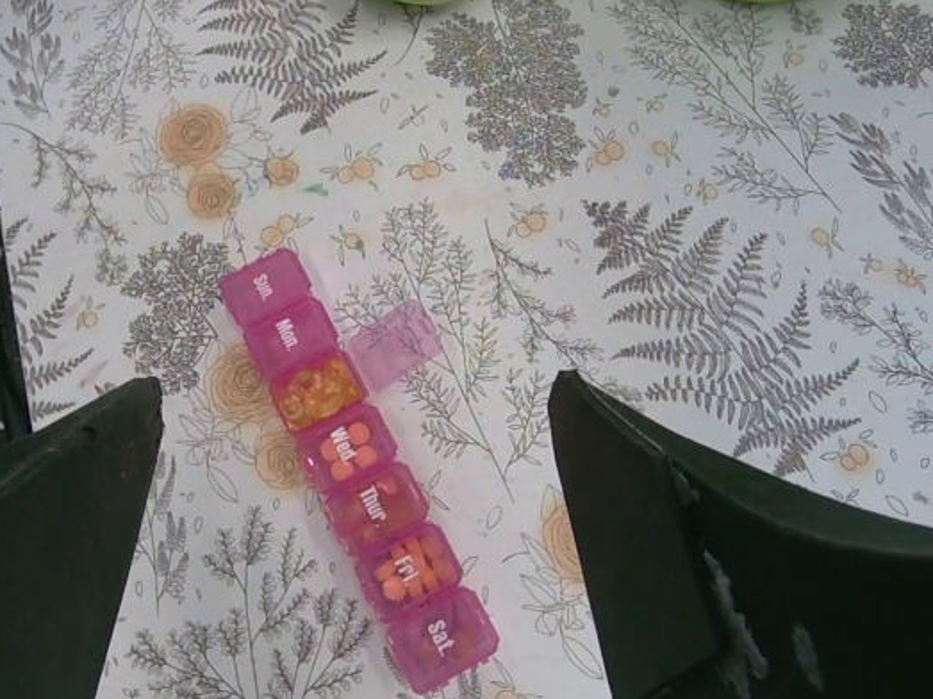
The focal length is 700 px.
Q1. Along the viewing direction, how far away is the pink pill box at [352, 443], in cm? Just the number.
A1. 30.2

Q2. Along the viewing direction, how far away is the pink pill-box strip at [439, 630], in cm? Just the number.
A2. 27.5

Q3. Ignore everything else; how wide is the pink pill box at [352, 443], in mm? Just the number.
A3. 27

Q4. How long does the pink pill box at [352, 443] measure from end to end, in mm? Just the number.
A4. 39

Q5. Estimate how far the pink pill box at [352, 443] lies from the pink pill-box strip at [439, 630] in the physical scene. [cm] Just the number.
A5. 8.2

